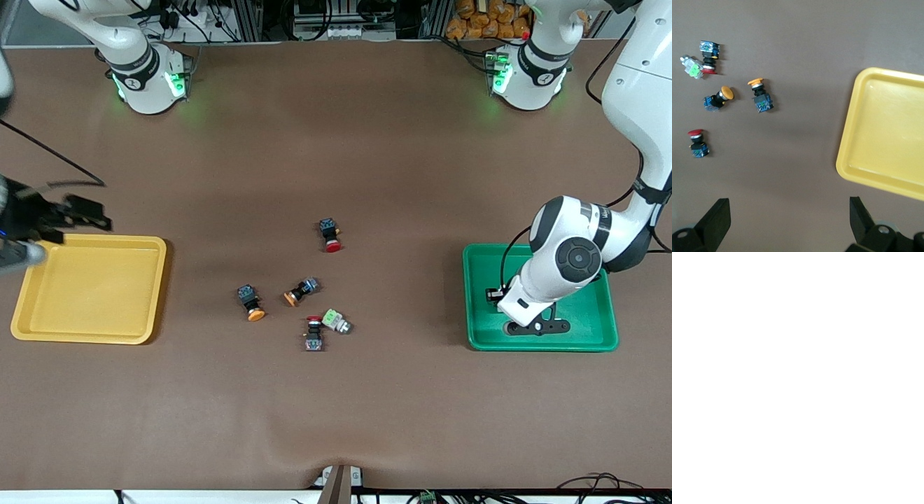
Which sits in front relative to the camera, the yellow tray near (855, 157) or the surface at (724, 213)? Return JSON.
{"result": "surface at (724, 213)"}
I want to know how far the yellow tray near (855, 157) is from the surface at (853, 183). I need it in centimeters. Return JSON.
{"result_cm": 6.6}
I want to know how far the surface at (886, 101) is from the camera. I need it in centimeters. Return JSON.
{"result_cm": 44.5}
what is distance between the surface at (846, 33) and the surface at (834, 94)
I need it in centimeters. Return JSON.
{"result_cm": 13.2}
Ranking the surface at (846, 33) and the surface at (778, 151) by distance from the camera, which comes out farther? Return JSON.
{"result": "surface at (778, 151)"}
